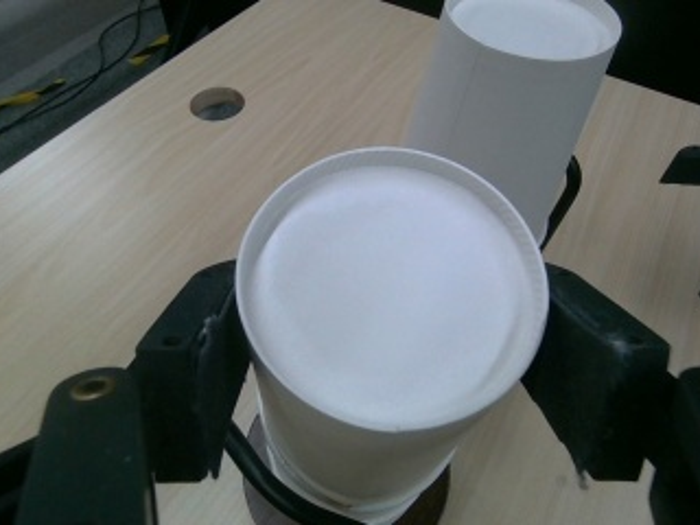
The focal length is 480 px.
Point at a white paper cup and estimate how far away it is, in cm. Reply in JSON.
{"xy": [390, 281], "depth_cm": 8.5}
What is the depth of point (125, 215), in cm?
35.1
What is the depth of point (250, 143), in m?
0.40
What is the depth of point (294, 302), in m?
0.08
